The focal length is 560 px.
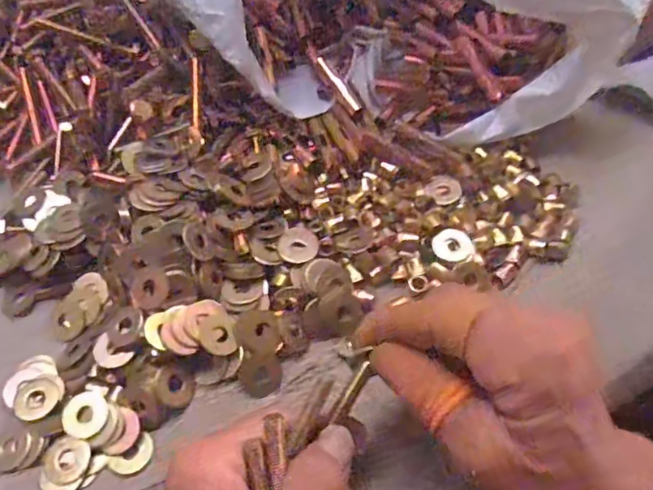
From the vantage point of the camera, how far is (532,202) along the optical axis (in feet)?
1.07

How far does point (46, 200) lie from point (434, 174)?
22.7cm

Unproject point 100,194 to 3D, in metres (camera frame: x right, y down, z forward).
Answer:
(-0.127, -0.028, 0.308)

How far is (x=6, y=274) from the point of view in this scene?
0.31 meters

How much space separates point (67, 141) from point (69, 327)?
118 millimetres

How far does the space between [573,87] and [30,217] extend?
1.029 feet

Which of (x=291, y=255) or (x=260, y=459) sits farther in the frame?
(x=291, y=255)

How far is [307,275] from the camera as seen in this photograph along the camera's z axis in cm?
29.6

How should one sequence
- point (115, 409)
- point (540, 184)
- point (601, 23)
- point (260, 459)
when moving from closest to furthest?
point (260, 459) → point (115, 409) → point (601, 23) → point (540, 184)

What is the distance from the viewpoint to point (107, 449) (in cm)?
25.5

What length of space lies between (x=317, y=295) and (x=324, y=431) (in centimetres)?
8.8

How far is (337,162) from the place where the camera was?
345 millimetres

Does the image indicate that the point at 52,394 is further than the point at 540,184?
No

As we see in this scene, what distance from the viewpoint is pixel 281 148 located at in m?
0.35

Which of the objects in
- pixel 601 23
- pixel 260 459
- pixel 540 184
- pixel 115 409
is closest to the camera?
pixel 260 459

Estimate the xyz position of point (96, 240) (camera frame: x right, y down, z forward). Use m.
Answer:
(-0.125, -0.002, 0.298)

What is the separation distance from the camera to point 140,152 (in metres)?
0.31

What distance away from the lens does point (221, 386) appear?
0.27m

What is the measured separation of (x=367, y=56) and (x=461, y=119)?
2.96 inches

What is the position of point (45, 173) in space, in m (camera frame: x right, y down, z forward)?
(-0.171, -0.044, 0.332)

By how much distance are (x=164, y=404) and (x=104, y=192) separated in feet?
0.40

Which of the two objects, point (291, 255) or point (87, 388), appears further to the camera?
point (291, 255)

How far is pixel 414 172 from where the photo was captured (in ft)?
1.11
